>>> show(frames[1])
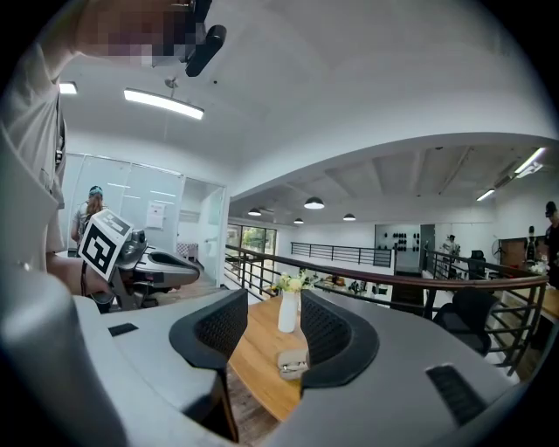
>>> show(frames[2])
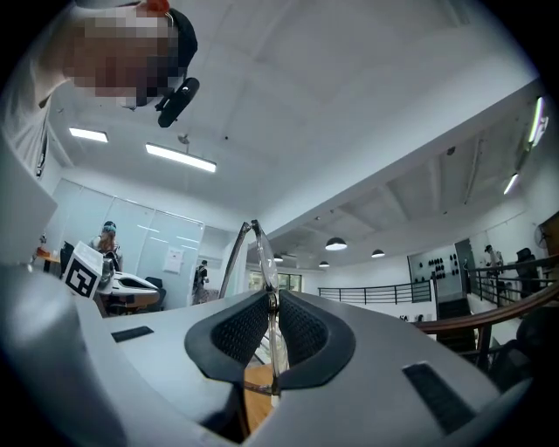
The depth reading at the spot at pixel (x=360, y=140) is 1.15 metres.
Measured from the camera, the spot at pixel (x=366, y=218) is 4.56 metres away.
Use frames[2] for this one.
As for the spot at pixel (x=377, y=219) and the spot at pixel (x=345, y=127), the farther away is the spot at pixel (x=377, y=219).
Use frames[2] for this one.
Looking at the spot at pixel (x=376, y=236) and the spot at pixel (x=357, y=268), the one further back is the spot at pixel (x=357, y=268).
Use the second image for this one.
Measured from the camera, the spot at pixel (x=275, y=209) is 2.53 metres away.
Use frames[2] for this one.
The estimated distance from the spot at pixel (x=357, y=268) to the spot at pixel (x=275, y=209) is 6.43 metres.
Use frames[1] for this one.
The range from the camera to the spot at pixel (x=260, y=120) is 2.31 metres.
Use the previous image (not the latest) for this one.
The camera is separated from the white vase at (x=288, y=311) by 0.61 metres.
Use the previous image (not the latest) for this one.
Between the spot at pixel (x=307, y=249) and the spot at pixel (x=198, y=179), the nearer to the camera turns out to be the spot at pixel (x=198, y=179).
